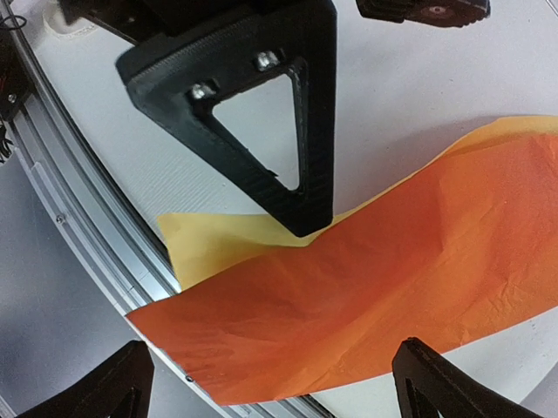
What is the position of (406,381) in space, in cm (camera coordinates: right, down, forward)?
(4.8, 6.1, 8.8)

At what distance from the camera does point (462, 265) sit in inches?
11.44

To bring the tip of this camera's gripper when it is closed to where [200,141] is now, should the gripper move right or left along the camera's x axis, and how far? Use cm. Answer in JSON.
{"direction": "left", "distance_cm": 2.5}

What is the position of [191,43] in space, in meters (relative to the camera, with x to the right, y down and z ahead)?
(-0.022, -0.045, 0.070)

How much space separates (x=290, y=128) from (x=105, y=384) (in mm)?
275

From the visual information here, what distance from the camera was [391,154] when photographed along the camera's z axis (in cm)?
29.6

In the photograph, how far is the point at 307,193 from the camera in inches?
4.17

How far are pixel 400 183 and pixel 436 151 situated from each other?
5.9cm

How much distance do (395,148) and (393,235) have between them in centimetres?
9.2

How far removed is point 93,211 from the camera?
0.302 metres

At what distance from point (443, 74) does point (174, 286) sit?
0.386 metres

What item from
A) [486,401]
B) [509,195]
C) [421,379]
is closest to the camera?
[486,401]

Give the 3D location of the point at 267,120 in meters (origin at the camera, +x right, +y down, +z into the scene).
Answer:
(-0.006, -0.091, 0.300)

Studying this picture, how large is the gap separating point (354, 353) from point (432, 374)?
0.255 m

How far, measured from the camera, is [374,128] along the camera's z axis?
295 millimetres

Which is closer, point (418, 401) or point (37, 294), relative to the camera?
point (418, 401)

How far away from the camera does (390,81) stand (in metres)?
0.292

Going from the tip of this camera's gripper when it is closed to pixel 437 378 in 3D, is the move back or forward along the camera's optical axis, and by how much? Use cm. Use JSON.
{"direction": "back", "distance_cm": 2.5}

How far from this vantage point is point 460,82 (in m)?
0.288

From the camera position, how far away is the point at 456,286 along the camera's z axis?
29.0 cm

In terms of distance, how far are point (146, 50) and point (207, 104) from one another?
0.027 meters

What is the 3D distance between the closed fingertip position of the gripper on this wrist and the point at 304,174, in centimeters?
6.5

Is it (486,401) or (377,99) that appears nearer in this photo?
(486,401)

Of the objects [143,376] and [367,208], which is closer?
[143,376]

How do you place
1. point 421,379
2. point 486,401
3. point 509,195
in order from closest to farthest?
point 486,401
point 421,379
point 509,195

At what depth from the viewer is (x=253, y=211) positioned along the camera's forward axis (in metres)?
0.306

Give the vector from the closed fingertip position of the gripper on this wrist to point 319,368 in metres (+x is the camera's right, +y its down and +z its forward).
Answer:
(0.050, 0.126, 0.206)
